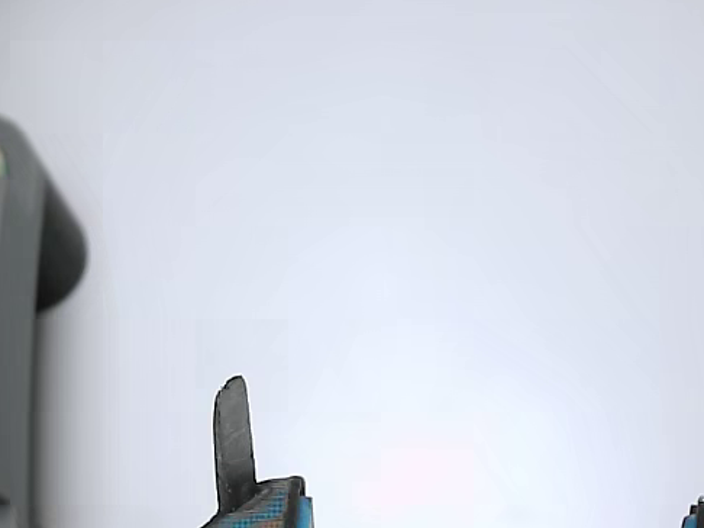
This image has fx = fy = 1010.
<question>What's nearer the camera in this picture, pixel (32, 84) or pixel (674, 148)?
A. pixel (674, 148)
B. pixel (32, 84)</question>
<answer>A</answer>
<question>Estimate the camera's range to pixel (617, 286).
A. 29.8 cm
B. 14.6 cm</question>
<answer>A</answer>
<question>Which is at a greater distance from the camera, pixel (535, 77) or pixel (176, 431)?
A. pixel (535, 77)
B. pixel (176, 431)</question>
<answer>A</answer>
<question>distance pixel (32, 84) and pixel (97, 360)
A. 12.8 cm
B. 31.0 cm
C. 48.3 cm
D. 20.0 cm</question>
<answer>A</answer>
<question>Say the depth of pixel (396, 344).
A. 49.4 cm
B. 29.8 cm
C. 18.0 cm</question>
<answer>B</answer>
